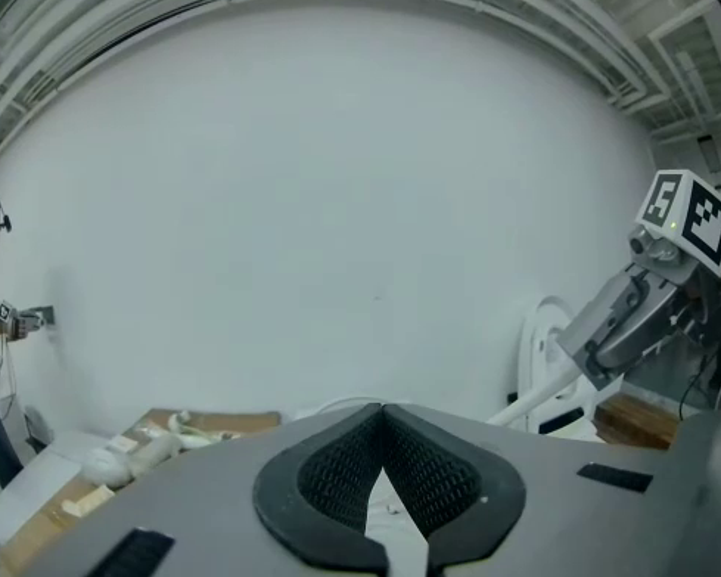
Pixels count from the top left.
Prompt: Estimate the true distance between the surface at x=176, y=344 and the surface at x=404, y=396. A rough figure will do.
Response: 92 centimeters.

Prompt: How far from the camera would you say the surface at x=211, y=377 is? A rough figure will do.
Response: 74 centimeters.

Prompt: So how far away from us is the surface at x=475, y=226 in this picture? A rough figure will do.
Response: 81 centimeters.

Prompt: How much is the distance from the surface at x=336, y=329 to the surface at x=214, y=391? A rough figure will do.
Response: 55 centimeters.

Prompt: Compute the depth of the surface at x=387, y=340 in camera coordinates. A rough figure will do.
Response: 79 centimeters.

